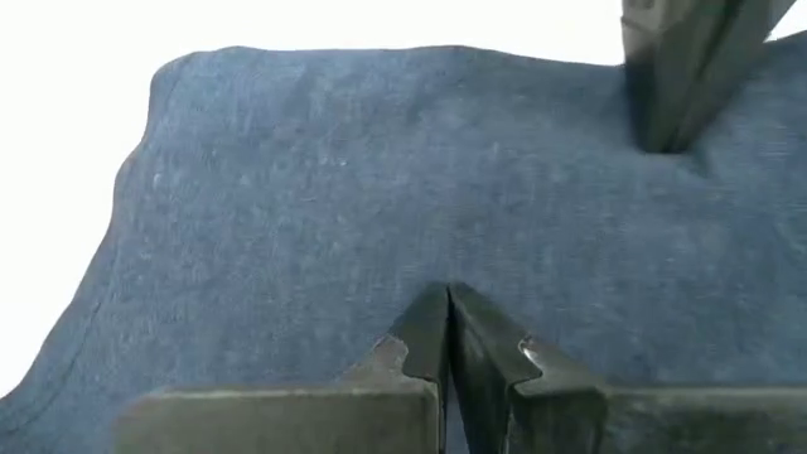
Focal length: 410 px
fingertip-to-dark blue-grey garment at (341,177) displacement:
left by 35 mm, then up by 22 mm, then forward by 55 mm
